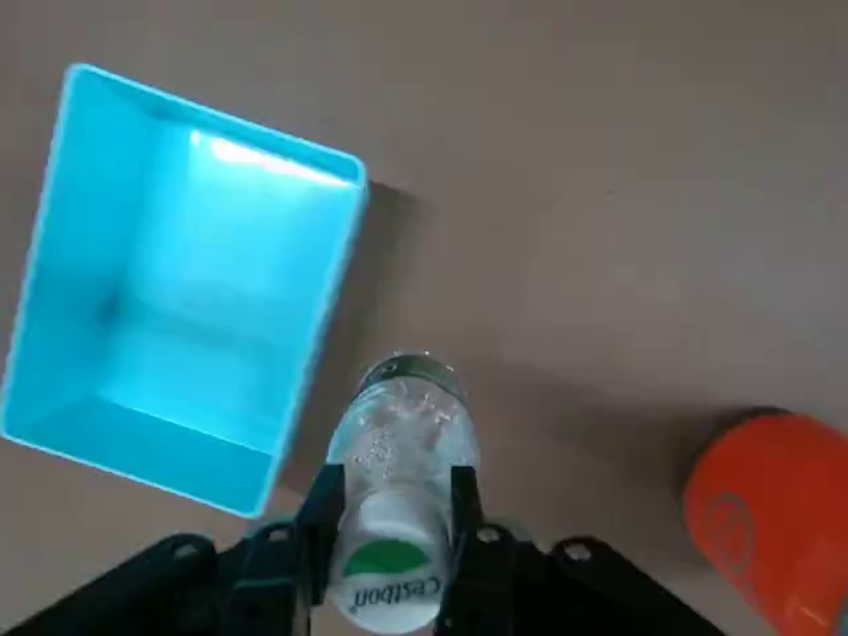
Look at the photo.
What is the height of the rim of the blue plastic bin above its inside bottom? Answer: about 3.5 inches
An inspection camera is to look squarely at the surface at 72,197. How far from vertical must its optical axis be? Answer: about 85 degrees
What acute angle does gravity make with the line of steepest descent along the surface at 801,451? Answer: about 2 degrees
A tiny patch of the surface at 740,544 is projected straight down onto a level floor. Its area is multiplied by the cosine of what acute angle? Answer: about 89 degrees
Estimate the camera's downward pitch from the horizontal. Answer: about 81 degrees
